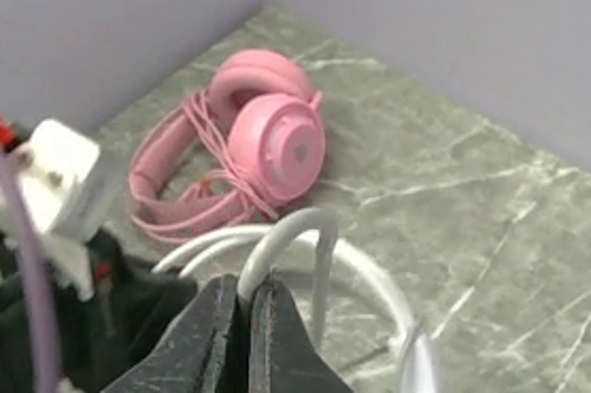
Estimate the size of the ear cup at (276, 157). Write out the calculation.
True size ≈ 10.2 cm
Edges: (276, 94), (276, 202)
Size in pixels = 202 - 94 = 108 px
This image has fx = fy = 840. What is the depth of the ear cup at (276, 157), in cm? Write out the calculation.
Distance from the camera = focal length * true size / size in pixels = 840 * 10.2 / 108 = 79.3 cm
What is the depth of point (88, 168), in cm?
35.8
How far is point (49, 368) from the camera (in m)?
0.372
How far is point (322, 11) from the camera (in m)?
0.986
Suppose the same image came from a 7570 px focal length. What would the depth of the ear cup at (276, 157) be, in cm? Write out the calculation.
Distance from the camera = focal length * true size / size in pixels = 7570 * 10.2 / 108 = 714.9 cm
